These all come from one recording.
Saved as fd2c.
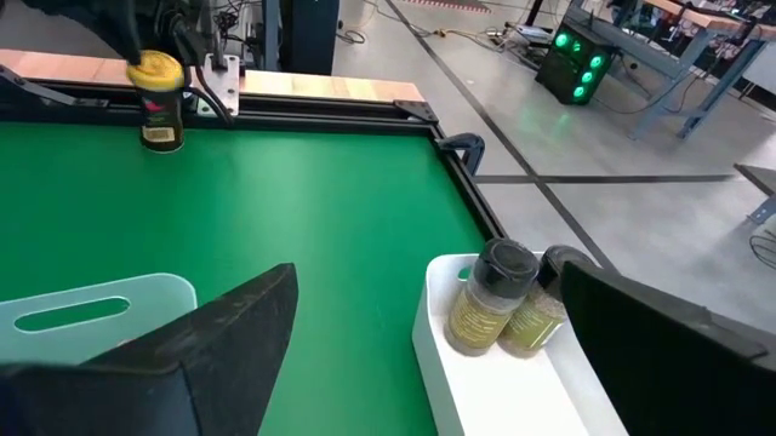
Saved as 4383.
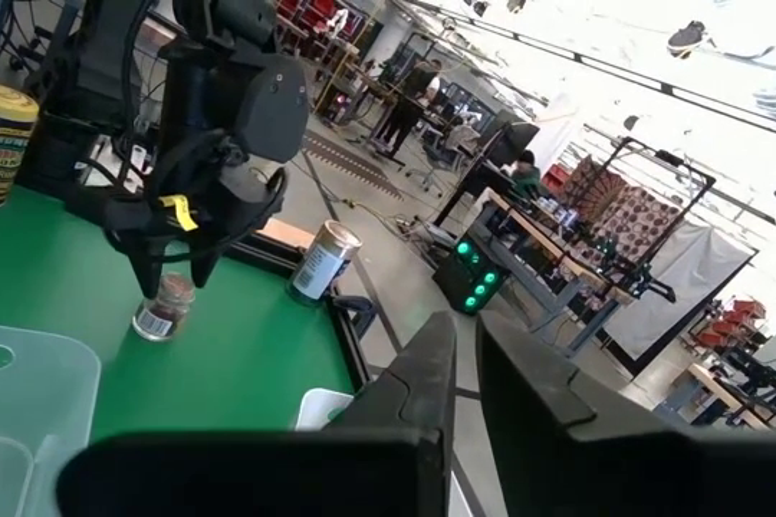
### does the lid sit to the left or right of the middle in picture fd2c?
right

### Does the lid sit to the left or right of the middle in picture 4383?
left

